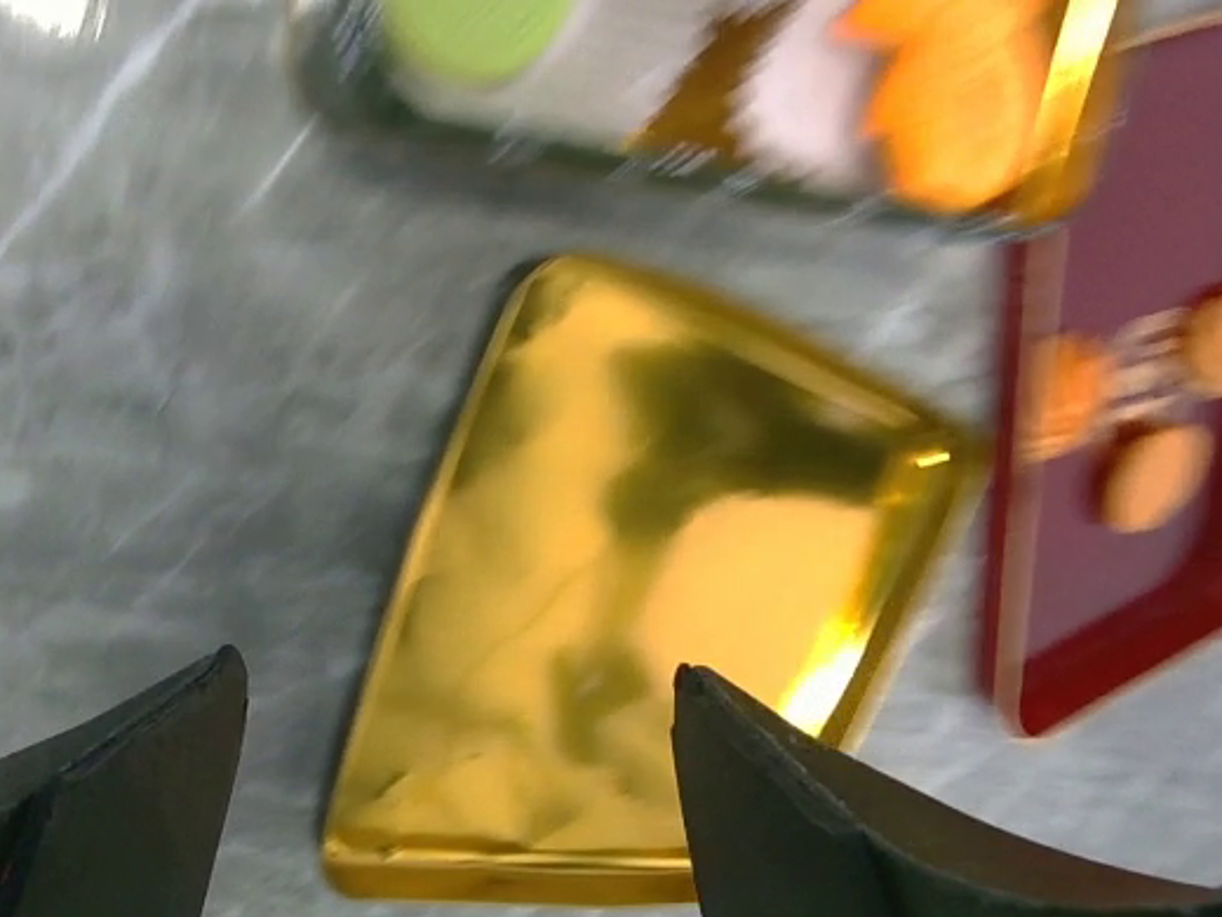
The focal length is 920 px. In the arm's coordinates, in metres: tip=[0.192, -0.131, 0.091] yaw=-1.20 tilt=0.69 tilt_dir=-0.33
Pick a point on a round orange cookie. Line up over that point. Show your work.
Round orange cookie: pixel (1157, 471)
Going straight down, the gripper lands at: (309, 534)
Gap right in the picture: about 0.312 m
Gap up in the picture: about -0.016 m (measured parallel to the ground, though from here the point appears above the landing spot)
Picture right, in the arm's axes = (cos(yaw), sin(yaw)) = (cos(-1.20), sin(-1.20)) = (0.362, -0.932)
Picture up, in the arm's axes = (-sin(yaw), cos(yaw)) = (0.932, 0.362)
Move = gap right * picture right + gap up * picture up = 0.312 * (0.362, -0.932) + (-0.016) * (0.932, 0.362) = (0.098, -0.297) m
Target = tip + move = (0.192, -0.131) + (0.098, -0.297) = (0.290, -0.428) m
Length of the move = sqrt(0.098^2 + (-0.297)^2) = 0.313 m
Lined up already (within 0.02 m)? 0.313 >= 0.02, so no
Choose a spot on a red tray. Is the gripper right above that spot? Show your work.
Red tray: pixel (1093, 605)
Going straight down, the gripper lands at: (309, 534)
Gap right in the picture: about 0.315 m
Gap up in the picture: about -0.074 m
Picture right, in the arm's axes = (cos(yaw), sin(yaw)) = (cos(-1.20), sin(-1.20)) = (0.362, -0.932)
Picture up, in the arm's axes = (-sin(yaw), cos(yaw)) = (0.932, 0.362)
Move = gap right * picture right + gap up * picture up = 0.315 * (0.362, -0.932) + (-0.074) * (0.932, 0.362) = (0.045, -0.320) m
Target = tip + move = (0.192, -0.131) + (0.045, -0.320) = (0.237, -0.451) m
Length of the move = sqrt(0.045^2 + (-0.320)^2) = 0.323 m
Lined up (within 0.02 m)? 0.323 >= 0.02, so no
